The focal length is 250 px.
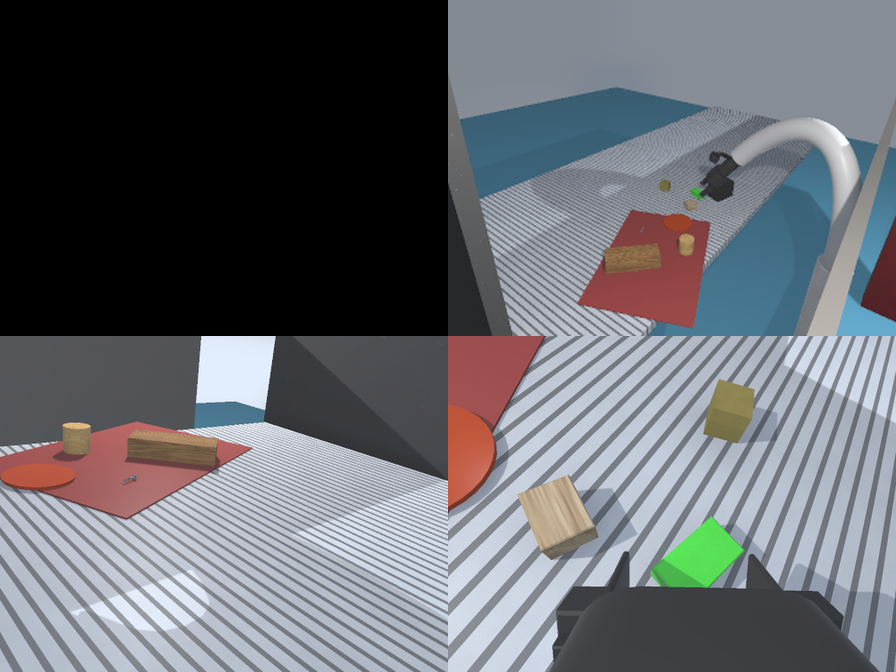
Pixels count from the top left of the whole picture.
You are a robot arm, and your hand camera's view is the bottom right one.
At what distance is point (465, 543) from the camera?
149mm

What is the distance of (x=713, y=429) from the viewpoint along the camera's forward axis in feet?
0.682

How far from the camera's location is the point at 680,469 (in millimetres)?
196

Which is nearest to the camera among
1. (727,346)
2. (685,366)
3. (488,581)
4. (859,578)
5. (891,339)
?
(488,581)

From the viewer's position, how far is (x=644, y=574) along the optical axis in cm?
15.8

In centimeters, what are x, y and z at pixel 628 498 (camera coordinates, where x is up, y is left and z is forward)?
(0.4, 3.1, 17.9)

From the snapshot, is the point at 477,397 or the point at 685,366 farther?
the point at 685,366

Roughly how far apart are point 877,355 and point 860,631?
13.21 inches

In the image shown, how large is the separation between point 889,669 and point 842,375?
0.934 ft

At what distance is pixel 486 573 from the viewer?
0.474 feet

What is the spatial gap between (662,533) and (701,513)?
32 millimetres

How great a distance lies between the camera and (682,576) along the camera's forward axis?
14.1 cm

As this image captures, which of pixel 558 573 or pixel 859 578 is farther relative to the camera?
pixel 859 578

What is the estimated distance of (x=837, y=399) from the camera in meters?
0.265

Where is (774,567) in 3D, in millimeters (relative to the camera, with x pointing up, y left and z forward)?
(-44, -71, 174)

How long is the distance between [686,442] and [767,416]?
8.9cm

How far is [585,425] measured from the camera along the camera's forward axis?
19.9 centimetres

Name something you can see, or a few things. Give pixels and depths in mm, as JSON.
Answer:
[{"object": "block", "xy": [698, 558], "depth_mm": 147}]
